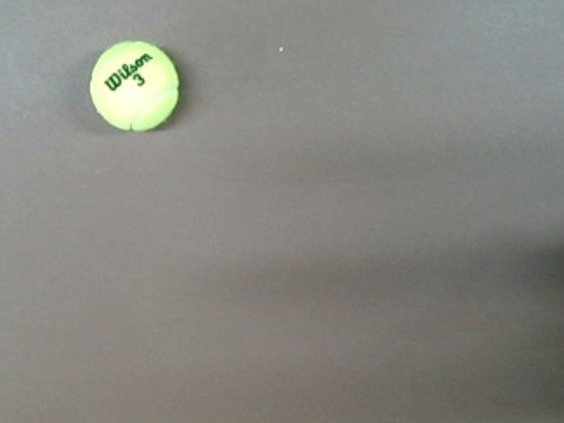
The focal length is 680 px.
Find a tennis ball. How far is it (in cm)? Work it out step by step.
Position in the image: (136, 85)
Edge pixels: (134, 42), (134, 130)
Apparent span = 130 - 42 = 88 px
Physical span ≈ 6.6 cm
Depth = focal length * physical span / apparent span = 680 * 6.6 / 88 = 51.0 cm
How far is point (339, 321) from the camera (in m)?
0.614
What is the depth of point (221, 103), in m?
0.565
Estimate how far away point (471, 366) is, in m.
0.624
